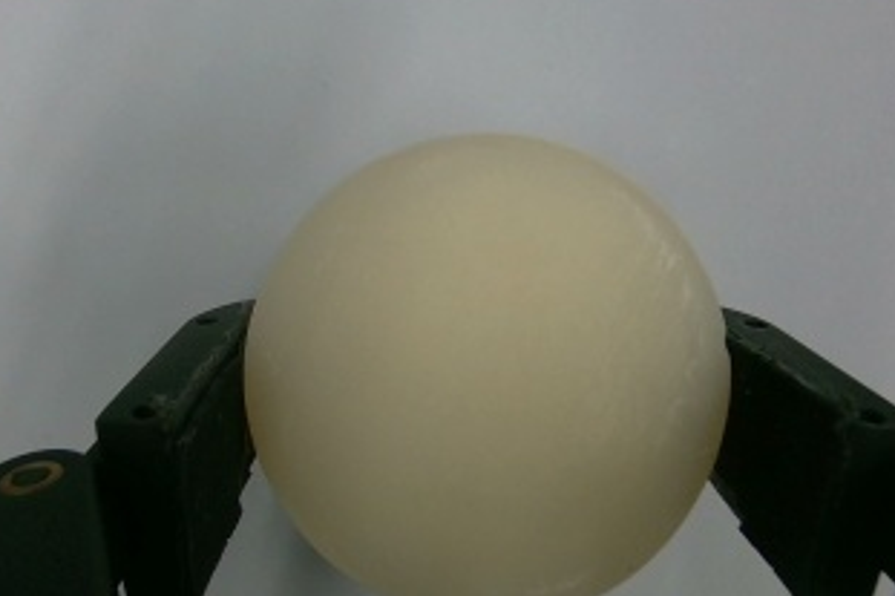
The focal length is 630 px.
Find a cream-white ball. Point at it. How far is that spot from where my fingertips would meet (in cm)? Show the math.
Where the fingertips would meet: pixel (470, 344), depth ≈ 11.4 cm
Cream-white ball: pixel (487, 369), depth ≈ 7.3 cm
Forward = object depth - fingertip depth = 7.3 - 11.4 = -4.1 cm
Right of the fingertips ≈ -0.1 cm
Down from the fingertips ≈ 0.0 cm
Straight-line distance = sqrt(forward^2 + right^2 + down^2) = sqrt((-4.1)^2 + (-0.1)^2 + 0.0^2) = 4.1 cm
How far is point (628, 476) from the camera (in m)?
0.07
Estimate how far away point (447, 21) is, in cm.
13.6
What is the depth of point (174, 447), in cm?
6.6
